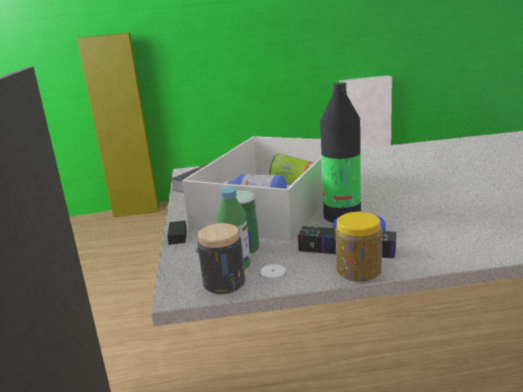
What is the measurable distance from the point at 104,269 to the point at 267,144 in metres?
1.78

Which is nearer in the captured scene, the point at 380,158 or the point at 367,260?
the point at 367,260

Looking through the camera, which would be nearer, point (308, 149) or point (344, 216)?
point (344, 216)

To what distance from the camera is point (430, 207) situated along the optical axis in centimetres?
120.2

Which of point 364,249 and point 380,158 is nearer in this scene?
point 364,249

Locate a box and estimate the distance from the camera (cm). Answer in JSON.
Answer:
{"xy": [176, 232], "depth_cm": 112.5}

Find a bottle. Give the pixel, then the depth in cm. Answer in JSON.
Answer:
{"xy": [341, 155], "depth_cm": 109.4}

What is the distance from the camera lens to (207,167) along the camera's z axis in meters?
1.24

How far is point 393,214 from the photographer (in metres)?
1.18

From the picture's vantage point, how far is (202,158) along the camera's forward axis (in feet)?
12.30

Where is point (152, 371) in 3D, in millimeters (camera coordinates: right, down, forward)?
(-440, 706, 2037)

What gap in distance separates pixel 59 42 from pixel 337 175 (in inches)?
108.51

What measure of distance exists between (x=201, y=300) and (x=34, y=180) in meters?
0.74

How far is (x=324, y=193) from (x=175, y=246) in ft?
1.17

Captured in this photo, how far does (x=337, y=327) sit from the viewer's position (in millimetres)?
2204

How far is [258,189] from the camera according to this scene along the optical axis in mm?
1074

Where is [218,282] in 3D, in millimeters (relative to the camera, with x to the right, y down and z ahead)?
(-76, 155, 901)

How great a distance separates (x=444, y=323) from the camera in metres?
2.17

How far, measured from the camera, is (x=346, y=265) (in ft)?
2.99
